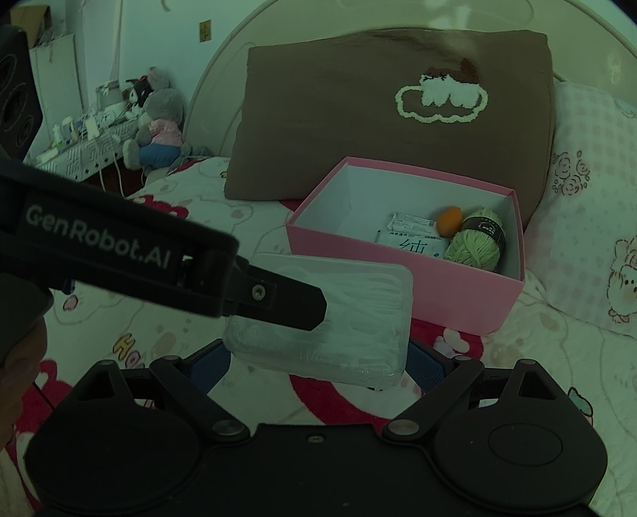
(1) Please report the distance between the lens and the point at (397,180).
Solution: Around 18.0 inches
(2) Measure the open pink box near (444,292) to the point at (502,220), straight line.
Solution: Around 8.1 inches
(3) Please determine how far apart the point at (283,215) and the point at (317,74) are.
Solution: Around 11.5 inches
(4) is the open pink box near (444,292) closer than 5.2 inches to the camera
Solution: No
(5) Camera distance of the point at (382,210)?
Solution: Around 20.2 inches
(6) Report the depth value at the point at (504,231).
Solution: Around 15.0 inches
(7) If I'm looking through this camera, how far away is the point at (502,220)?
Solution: Around 15.7 inches
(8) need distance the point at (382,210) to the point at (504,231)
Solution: Around 8.6 inches
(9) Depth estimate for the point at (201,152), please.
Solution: Around 38.0 inches
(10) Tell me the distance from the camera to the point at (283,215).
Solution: Around 21.9 inches
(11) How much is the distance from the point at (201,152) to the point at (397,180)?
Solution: Around 31.8 inches
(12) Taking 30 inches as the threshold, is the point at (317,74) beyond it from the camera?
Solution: No
